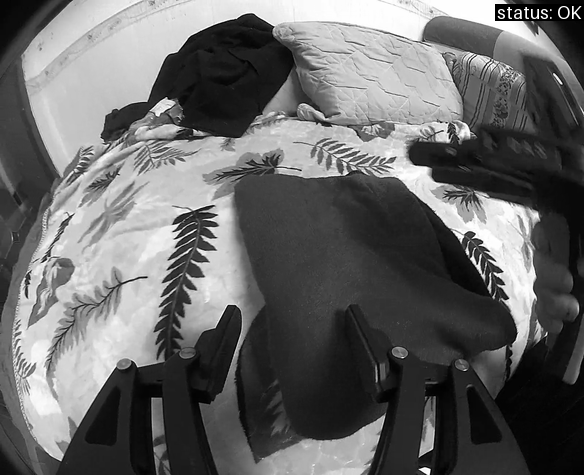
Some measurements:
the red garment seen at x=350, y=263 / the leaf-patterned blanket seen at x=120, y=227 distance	29.7 cm
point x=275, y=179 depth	25.5 cm
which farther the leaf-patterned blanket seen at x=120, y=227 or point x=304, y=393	the leaf-patterned blanket seen at x=120, y=227
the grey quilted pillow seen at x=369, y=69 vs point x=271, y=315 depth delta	25.7 cm
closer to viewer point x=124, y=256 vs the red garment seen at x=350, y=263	the red garment seen at x=350, y=263
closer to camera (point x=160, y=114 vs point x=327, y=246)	point x=327, y=246
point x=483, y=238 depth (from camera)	25.0 cm
